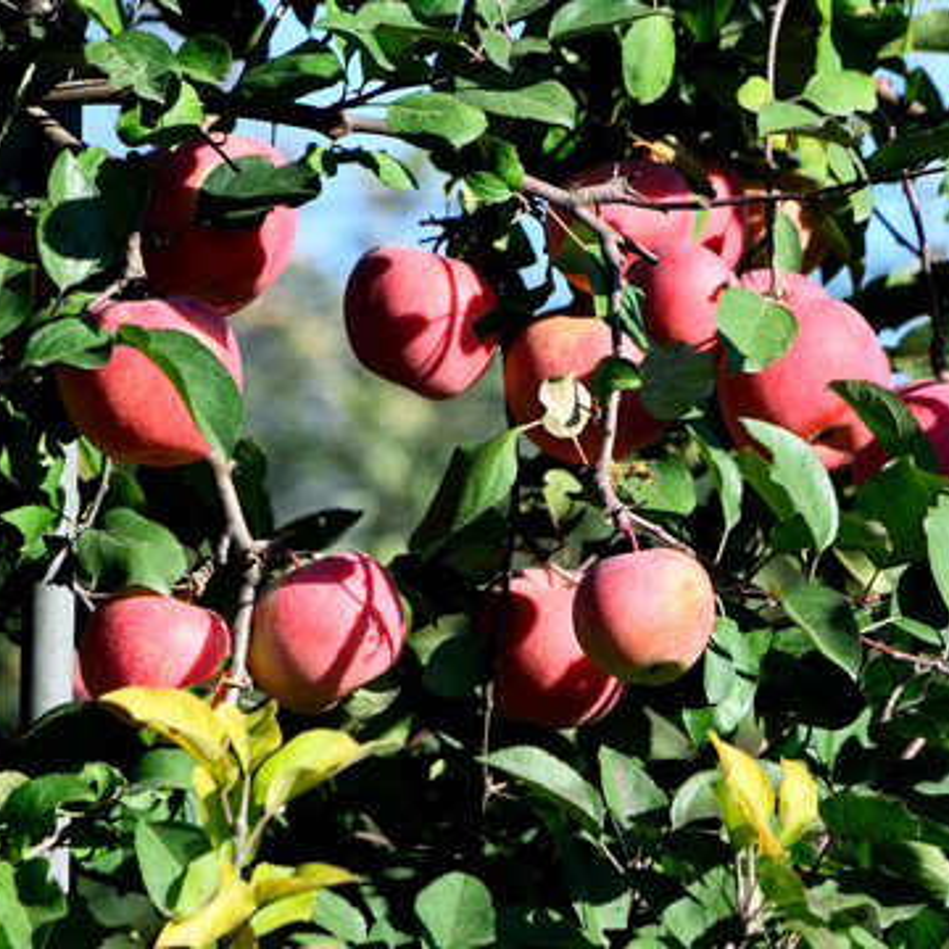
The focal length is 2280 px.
How far away from the viewer does the ripe red apple located at <807, 373> sit in cm? Number only. 125.1
How far away from the viewer does the green leaf located at <884, 821> sit in cm? Number only. 111.1
How far away from the viewer does the dark green leaf located at <467, 488> sit in cm? Number only. 118.8
How far away from the viewer does the yellow leaf located at <180, 726> sit in cm? Number only. 98.2
The ripe red apple located at <807, 373> — how wide is it in reality in cm? Number only. 8.1
What is the length of the yellow leaf located at <180, 726> at its widest or tallest, whichever is longer in cm? Number only. 6.2
